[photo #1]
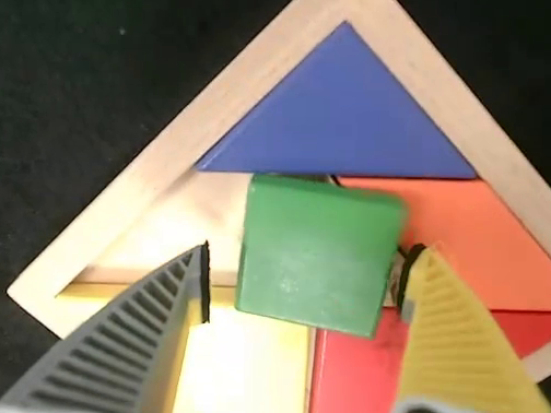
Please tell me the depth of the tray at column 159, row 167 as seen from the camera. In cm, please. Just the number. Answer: 13.8
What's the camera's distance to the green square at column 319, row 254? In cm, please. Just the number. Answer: 13.6
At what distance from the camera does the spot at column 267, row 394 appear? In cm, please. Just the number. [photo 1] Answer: 16.4
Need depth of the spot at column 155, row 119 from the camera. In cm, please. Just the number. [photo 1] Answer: 13.4
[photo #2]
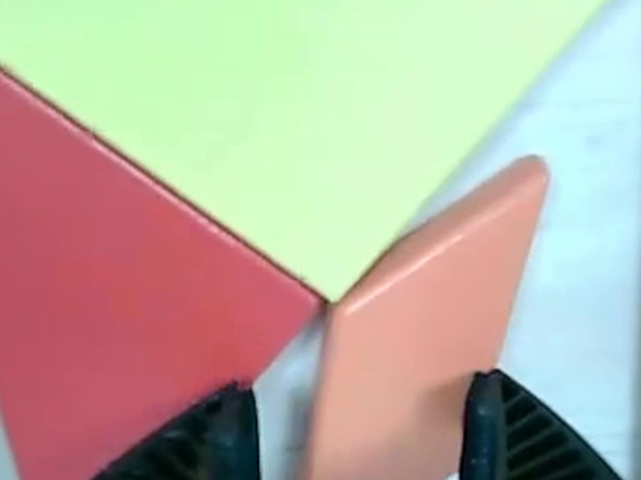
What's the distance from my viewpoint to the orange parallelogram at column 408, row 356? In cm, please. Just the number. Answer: 13.3
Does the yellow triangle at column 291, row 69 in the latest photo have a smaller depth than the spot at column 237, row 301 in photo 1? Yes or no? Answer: yes
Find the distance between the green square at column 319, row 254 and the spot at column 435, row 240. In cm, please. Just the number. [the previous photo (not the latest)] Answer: 3.4
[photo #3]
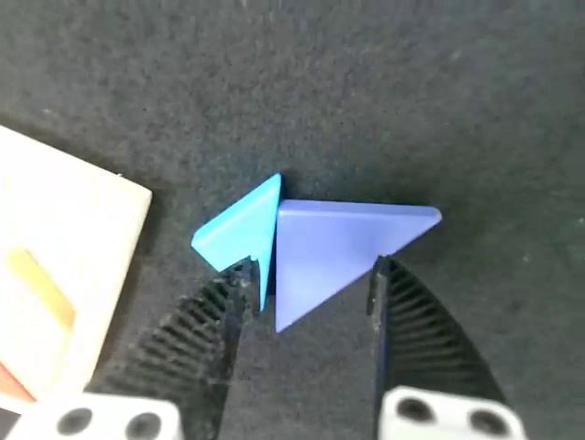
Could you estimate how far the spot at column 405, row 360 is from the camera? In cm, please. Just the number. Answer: 8.8
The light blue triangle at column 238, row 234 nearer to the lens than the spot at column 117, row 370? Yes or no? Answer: no
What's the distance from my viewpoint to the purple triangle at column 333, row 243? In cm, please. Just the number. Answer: 12.8
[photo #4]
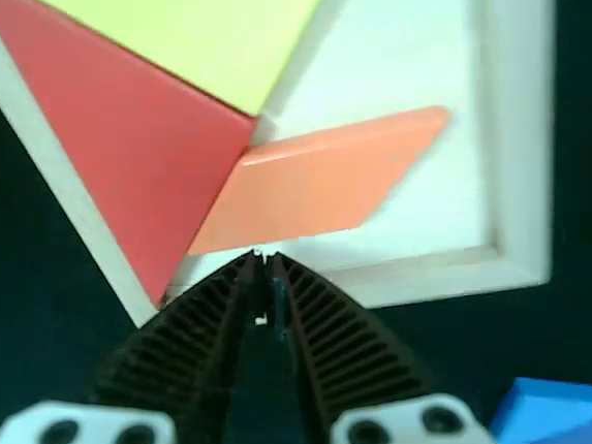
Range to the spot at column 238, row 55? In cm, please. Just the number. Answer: 10.7
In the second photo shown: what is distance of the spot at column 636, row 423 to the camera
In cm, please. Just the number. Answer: 14.1
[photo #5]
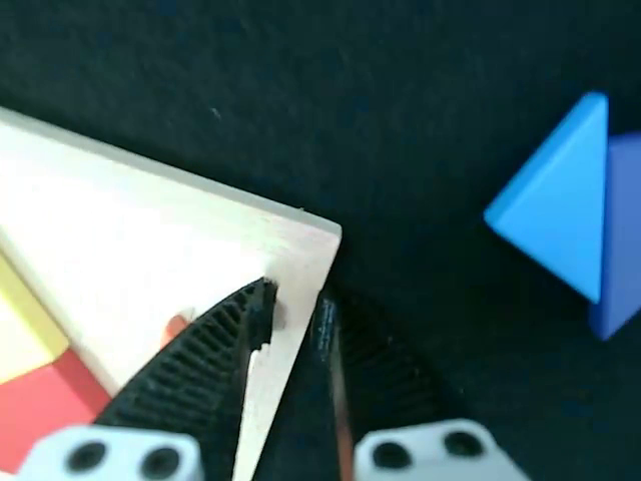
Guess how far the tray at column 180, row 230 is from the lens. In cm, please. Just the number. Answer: 11.6
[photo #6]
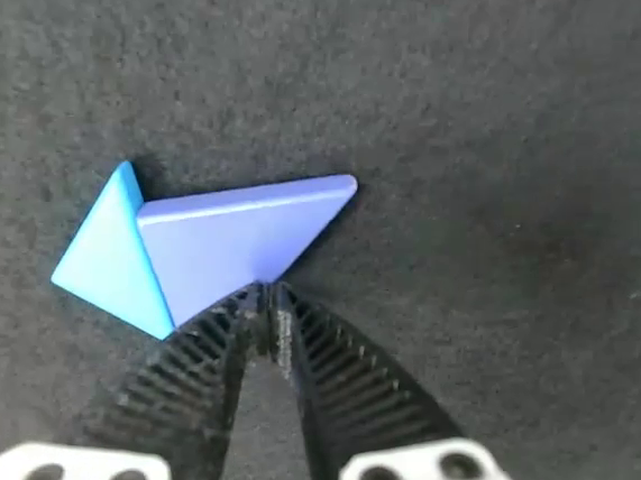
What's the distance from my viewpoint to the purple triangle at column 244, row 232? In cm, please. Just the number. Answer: 11.3
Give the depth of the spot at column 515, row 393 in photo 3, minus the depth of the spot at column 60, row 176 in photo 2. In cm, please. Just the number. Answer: 4.1
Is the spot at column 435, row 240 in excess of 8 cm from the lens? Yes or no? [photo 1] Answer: yes
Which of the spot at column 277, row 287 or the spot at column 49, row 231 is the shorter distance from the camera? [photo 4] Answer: spot at column 277, row 287
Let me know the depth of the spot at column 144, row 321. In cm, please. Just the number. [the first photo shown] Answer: 10.0
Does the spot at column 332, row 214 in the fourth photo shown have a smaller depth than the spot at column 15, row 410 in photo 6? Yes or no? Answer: yes
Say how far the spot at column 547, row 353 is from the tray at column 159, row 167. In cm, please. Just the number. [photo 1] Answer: 12.7
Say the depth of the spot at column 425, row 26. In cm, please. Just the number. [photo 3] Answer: 10.7
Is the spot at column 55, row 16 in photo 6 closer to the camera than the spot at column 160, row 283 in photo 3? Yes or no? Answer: yes
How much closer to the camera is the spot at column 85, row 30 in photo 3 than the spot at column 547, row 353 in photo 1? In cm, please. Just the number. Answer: 4.0
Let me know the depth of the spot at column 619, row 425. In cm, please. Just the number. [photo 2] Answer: 14.1
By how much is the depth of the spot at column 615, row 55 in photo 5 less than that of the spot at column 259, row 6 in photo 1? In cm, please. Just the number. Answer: 2.5
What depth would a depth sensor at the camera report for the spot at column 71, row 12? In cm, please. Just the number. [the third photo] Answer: 11.1
